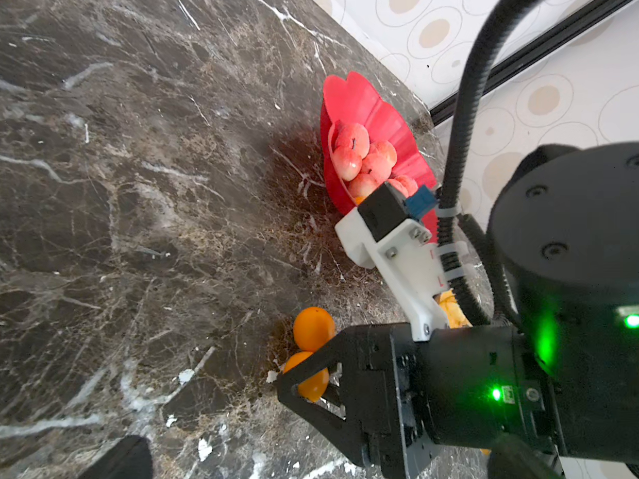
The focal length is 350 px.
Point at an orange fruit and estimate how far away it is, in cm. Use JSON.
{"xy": [314, 329], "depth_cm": 25.5}
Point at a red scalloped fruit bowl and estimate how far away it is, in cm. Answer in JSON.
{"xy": [352, 99], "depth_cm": 41.5}
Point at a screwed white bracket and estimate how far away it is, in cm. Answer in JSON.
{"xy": [403, 256], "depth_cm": 21.3}
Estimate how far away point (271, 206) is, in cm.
30.3
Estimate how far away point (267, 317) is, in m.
0.260
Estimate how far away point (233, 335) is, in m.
0.233
